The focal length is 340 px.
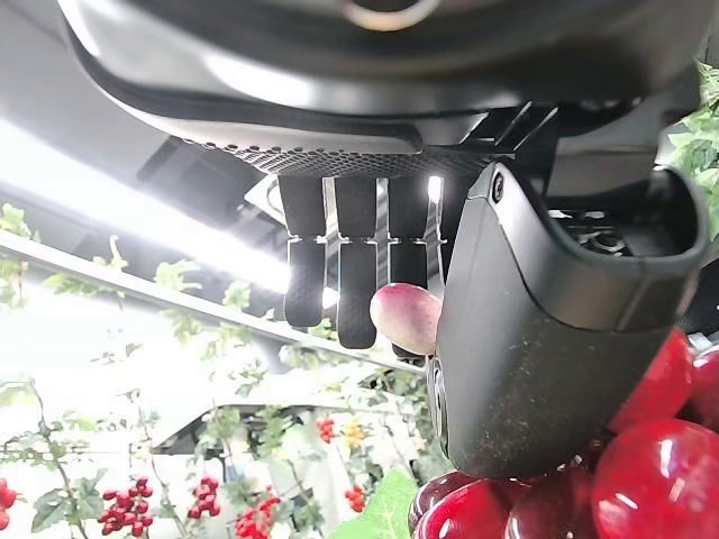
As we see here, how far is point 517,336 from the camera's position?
0.188 ft

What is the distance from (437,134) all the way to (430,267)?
3.67 inches

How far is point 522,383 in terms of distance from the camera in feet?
0.199

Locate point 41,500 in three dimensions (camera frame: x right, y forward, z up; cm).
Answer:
(-59.7, 59.2, -39.1)

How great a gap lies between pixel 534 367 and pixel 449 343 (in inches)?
0.97

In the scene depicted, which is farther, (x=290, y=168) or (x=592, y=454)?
(x=290, y=168)

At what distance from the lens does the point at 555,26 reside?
42 millimetres

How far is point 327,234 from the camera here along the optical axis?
0.158m

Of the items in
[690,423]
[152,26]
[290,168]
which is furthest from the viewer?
[290,168]

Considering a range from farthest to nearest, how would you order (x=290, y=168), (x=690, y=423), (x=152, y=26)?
(x=290, y=168) > (x=690, y=423) > (x=152, y=26)

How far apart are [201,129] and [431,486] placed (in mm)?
105

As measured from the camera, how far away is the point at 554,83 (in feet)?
0.159

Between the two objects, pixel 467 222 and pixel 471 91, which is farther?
pixel 467 222

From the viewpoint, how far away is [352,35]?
0.045 meters

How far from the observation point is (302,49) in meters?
0.047

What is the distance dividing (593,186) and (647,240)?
0.013 meters

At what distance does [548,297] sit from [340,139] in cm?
4.5

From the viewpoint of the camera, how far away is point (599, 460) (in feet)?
0.227

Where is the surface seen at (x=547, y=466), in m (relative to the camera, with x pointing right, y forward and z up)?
(0.037, 0.073, -0.040)

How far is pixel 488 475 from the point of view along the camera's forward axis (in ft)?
0.261

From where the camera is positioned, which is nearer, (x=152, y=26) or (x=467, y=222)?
(x=152, y=26)

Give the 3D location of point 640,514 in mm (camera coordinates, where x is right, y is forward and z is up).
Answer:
(49, 62, -43)
